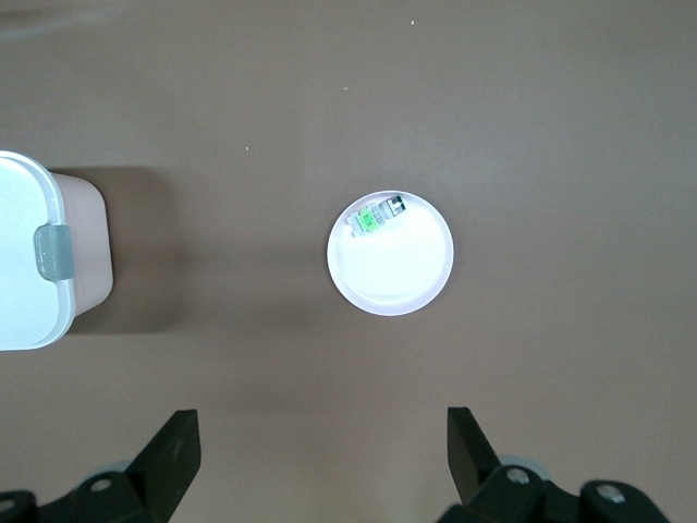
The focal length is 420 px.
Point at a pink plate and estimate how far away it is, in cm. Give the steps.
Position in the image: (391, 254)
Opposite edges: (327, 253), (453, 253)
Apparent size = 453 − 327 = 126 px
Real size ≈ 18.6 cm
Distance = focal length × real size / apparent size = 420 × 18.6 / 126 = 62.0 cm
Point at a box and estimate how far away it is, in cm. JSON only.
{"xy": [38, 262], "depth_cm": 49.1}
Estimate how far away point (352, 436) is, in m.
0.68
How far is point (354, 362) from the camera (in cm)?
66.2
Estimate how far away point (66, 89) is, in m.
0.61
